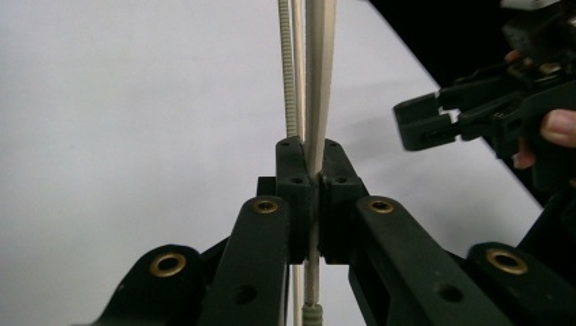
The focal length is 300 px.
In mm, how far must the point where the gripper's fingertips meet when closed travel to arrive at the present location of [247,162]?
179

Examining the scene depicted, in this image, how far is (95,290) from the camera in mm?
188

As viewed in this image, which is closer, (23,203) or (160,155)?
(23,203)

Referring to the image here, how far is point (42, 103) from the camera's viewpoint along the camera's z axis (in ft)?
0.750

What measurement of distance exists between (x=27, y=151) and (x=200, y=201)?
0.125m

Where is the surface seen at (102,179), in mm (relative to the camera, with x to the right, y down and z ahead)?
(-140, 13, 221)

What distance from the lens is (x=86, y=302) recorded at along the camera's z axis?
0.600ft

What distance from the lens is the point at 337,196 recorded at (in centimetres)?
8.4

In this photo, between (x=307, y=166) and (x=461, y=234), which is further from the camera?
(x=461, y=234)

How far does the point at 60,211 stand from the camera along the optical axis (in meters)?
0.200

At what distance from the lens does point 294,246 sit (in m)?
0.086

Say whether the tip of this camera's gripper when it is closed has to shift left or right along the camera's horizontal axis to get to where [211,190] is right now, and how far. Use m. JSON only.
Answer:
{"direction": "left", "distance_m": 0.071}

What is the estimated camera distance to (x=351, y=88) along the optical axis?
0.409 m

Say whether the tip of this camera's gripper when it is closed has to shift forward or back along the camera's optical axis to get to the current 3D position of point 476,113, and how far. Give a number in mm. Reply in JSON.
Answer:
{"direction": "forward", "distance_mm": 106}

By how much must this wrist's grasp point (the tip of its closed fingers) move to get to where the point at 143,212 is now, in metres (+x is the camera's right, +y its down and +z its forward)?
(-0.114, 0.042, 0.114)

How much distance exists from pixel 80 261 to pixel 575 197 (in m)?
0.390

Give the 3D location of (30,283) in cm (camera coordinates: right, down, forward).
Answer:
(-15.5, 7.2, 17.7)

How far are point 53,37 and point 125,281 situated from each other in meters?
0.304

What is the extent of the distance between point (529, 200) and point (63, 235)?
0.586 meters

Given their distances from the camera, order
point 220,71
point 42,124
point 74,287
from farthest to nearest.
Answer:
point 220,71 > point 42,124 > point 74,287

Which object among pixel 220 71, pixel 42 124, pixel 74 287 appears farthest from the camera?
pixel 220 71

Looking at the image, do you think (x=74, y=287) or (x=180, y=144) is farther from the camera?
(x=180, y=144)

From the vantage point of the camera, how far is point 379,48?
1.652ft

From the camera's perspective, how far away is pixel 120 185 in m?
0.224

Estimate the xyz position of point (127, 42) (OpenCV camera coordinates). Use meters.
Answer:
(-0.160, -0.120, 0.291)

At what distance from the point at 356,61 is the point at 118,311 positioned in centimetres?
46.1

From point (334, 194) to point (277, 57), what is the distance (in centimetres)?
33.0
